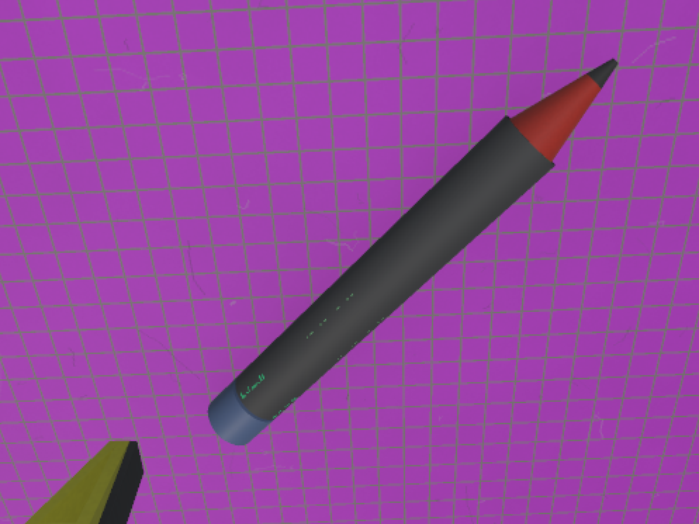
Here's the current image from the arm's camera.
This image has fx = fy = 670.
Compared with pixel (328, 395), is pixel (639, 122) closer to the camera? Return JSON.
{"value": true}
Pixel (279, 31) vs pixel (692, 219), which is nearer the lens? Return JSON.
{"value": "pixel (279, 31)"}
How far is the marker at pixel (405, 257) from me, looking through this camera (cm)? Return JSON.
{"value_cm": 16.1}
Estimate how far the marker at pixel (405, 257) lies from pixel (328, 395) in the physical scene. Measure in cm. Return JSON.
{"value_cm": 6.1}
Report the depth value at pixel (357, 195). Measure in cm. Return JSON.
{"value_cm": 17.0}
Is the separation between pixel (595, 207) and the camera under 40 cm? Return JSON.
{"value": true}
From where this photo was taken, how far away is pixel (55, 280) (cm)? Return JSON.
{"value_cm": 18.2}
